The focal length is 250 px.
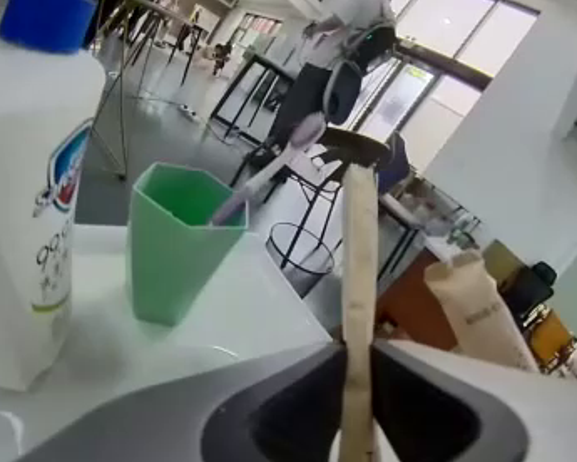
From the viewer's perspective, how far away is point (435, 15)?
3369 millimetres

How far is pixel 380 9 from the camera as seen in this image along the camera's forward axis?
122.6 cm

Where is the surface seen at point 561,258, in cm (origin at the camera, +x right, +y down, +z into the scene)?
(341.5, 41.2, 204.1)

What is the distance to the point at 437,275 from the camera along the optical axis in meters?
0.135

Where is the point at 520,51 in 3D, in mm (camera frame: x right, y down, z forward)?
(3291, -2749, 2195)

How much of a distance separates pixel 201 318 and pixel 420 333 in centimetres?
107.1

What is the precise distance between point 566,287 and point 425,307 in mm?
3108

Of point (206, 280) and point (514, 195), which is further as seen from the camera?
point (514, 195)

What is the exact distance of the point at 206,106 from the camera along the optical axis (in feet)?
8.326

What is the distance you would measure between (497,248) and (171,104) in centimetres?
399.9

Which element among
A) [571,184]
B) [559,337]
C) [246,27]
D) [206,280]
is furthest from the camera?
[246,27]

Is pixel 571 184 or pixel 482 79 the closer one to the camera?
pixel 571 184

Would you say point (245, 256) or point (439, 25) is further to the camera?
point (439, 25)

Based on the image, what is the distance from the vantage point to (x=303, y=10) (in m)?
4.621

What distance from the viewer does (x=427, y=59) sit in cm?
345.8

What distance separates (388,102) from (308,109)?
129.79 inches

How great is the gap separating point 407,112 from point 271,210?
3.648 m

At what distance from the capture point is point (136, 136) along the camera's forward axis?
132.0 cm

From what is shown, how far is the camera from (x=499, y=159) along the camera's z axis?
8.466 ft

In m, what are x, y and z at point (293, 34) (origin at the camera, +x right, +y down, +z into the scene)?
(-0.098, -4.640, 5.107)

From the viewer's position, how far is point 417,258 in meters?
0.982

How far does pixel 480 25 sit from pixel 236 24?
5896 millimetres

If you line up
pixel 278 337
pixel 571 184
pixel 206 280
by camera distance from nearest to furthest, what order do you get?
pixel 206 280
pixel 278 337
pixel 571 184
